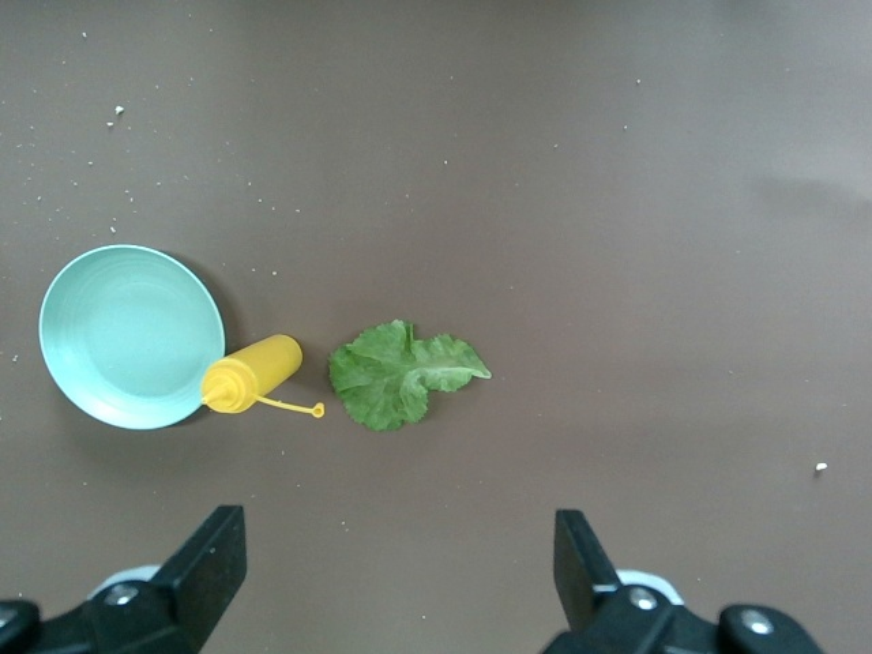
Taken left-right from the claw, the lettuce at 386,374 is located 4.2 cm left.
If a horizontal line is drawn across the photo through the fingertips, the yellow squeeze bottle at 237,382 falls above it.
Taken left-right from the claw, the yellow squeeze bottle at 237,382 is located 15.1 cm left.
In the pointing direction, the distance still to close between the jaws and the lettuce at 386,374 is 39.9 cm.
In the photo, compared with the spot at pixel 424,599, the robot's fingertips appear higher.
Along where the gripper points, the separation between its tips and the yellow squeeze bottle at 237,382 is 26.5 cm.
